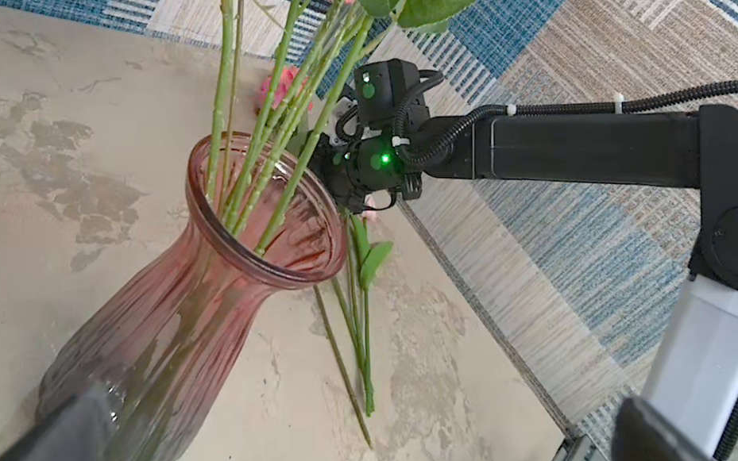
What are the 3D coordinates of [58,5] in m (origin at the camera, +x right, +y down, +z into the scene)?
(-0.397, -0.268, 0.636)

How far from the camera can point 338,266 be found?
0.289m

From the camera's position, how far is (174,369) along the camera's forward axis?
1.030 feet

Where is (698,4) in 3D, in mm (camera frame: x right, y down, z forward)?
(430, -276, 662)

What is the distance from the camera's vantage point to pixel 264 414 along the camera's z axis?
1.588 ft

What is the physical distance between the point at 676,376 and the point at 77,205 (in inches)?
19.92

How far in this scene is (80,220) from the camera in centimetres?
47.3

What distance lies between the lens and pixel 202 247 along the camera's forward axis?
0.864 feet

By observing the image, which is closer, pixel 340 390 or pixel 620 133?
pixel 620 133

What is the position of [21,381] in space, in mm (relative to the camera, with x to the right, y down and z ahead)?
(-229, 90, 372)

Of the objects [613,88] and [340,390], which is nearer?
[340,390]

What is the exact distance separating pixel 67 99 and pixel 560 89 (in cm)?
65.2

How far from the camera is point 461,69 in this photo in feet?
2.840

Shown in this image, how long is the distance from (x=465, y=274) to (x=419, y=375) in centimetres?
28.1

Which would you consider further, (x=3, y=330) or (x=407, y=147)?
(x=407, y=147)

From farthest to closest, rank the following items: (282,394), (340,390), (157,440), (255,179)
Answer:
(340,390) > (282,394) > (157,440) > (255,179)

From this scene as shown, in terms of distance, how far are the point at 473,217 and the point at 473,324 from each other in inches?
6.45

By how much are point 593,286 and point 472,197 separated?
0.216 m

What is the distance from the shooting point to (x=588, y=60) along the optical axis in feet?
2.459

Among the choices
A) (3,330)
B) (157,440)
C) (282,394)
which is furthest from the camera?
(282,394)

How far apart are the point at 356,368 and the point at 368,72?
0.293 meters

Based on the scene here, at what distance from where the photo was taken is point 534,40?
0.790m

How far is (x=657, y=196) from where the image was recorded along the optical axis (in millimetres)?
725
